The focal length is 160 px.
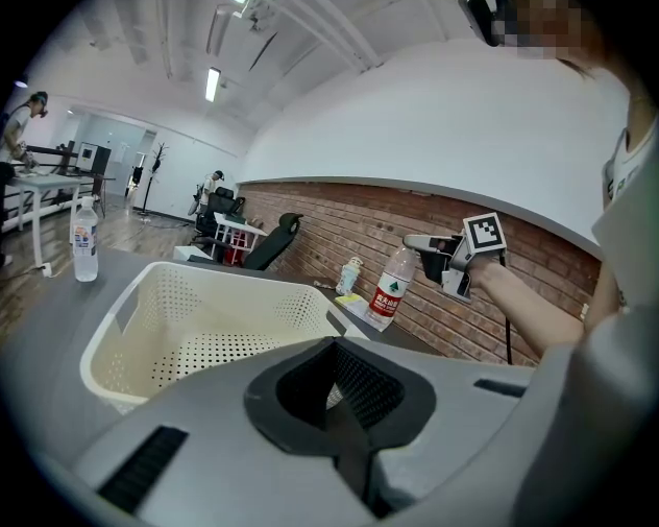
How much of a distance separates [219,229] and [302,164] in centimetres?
162.7

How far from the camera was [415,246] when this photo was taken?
296 mm

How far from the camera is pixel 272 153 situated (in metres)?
1.993

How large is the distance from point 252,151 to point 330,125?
298.0cm

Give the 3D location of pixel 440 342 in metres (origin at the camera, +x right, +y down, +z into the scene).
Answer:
(0.500, 0.362, 0.586)

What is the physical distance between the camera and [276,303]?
36.4cm

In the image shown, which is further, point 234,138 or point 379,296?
point 234,138

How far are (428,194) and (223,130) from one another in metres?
5.056

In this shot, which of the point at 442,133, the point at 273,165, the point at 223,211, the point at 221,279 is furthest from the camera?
the point at 223,211

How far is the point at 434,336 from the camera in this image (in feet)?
2.006

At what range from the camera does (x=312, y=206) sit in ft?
4.414

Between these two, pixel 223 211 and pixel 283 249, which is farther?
pixel 223 211

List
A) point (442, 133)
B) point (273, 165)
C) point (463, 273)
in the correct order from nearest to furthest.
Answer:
point (463, 273)
point (442, 133)
point (273, 165)

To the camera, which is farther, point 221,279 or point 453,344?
point 453,344

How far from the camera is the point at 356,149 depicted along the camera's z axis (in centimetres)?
90.8

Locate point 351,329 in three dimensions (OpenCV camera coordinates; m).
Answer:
(0.044, 0.129, 0.295)

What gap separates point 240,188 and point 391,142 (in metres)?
4.177

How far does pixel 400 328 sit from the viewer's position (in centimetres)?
71.5

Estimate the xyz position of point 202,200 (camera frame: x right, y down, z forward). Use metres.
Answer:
(-2.796, -1.368, 2.796)

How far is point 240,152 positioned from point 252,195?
2.211m

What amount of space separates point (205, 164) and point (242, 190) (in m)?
1.366

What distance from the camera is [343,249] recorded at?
1.048 metres

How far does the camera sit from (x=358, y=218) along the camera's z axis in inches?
39.35
